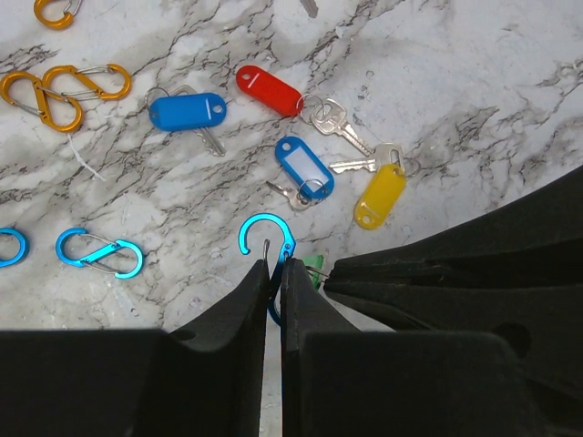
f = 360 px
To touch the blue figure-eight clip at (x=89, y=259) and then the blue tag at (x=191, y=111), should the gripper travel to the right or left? right
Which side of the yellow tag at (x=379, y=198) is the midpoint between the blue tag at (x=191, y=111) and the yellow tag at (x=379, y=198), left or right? left
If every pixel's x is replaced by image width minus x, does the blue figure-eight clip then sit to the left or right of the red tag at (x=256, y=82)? right
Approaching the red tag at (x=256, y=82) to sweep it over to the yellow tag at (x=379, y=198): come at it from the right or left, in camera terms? left
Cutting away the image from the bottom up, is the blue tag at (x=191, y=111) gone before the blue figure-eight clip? no
